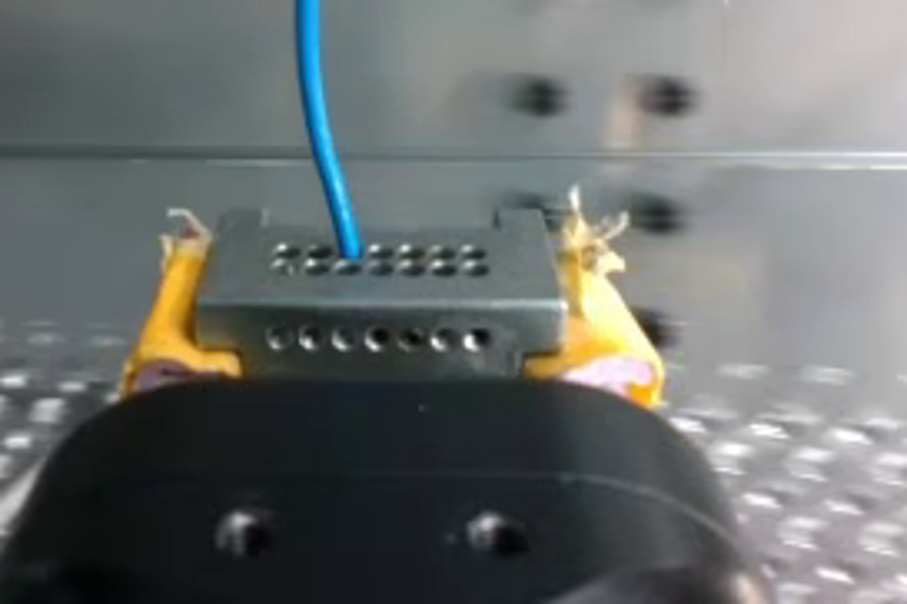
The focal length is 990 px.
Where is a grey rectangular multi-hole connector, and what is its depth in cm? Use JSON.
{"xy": [443, 306], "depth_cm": 11.2}
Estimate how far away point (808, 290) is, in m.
0.249
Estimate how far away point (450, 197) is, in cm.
26.4
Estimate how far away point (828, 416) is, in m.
0.255
